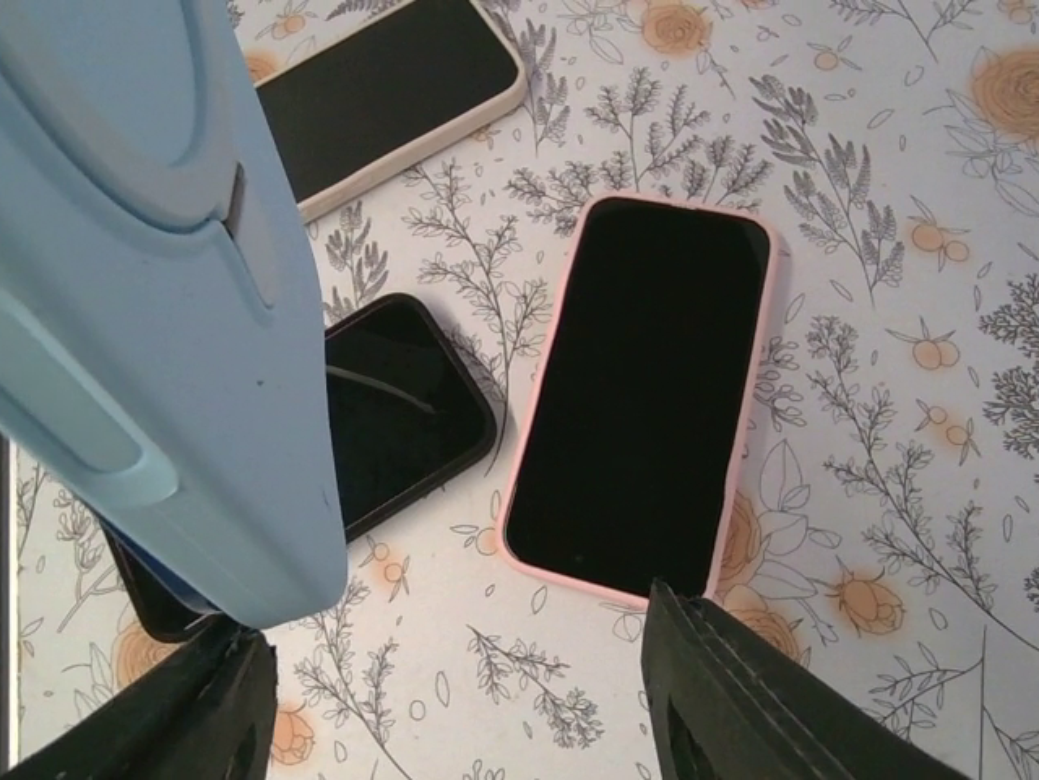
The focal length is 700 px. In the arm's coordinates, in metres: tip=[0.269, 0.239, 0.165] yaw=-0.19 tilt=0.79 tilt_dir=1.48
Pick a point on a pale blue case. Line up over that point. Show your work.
Pale blue case: pixel (13, 137)
Going straight down, the gripper lands at: (525, 644)
Offset right in the image ~ -0.025 m
Offset up in the image ~ 0.033 m
Image right, in the arm's axes = (cos(yaw), sin(yaw)) = (cos(-0.19), sin(-0.19)) = (0.982, -0.189)
Image up, in the arm's axes = (-sin(yaw), cos(yaw)) = (0.189, 0.982)
Move = offset right * image right + offset up * image up = -0.025 * (0.982, -0.189) + 0.033 * (0.189, 0.982) = (-0.018, 0.037) m
New position = tip + move = (0.269, 0.239) + (-0.018, 0.037) = (0.251, 0.276) m
Length of the move = sqrt((-0.018)**2 + 0.037**2) = 0.041 m
Lined up to begin with (within 0.02 m)? 0.041 >= 0.02, so no
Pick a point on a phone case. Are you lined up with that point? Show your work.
Phone case: pixel (591, 589)
Going straight down, the gripper lands at: (525, 644)
Offset right in the image ~ 0.023 m
Offset up in the image ~ 0.018 m
Image right, in the arm's axes = (cos(yaw), sin(yaw)) = (cos(-0.19), sin(-0.19)) = (0.982, -0.189)
Image up, in the arm's axes = (-sin(yaw), cos(yaw)) = (0.189, 0.982)
Move = offset right * image right + offset up * image up = 0.023 * (0.982, -0.189) + 0.018 * (0.189, 0.982) = (0.026, 0.013) m
New position = tip + move = (0.269, 0.239) + (0.026, 0.013) = (0.295, 0.252) m
Length of the move = sqrt(0.026**2 + 0.013**2) = 0.029 m
Lined up (within 0.02 m)? 0.029 >= 0.02, so no
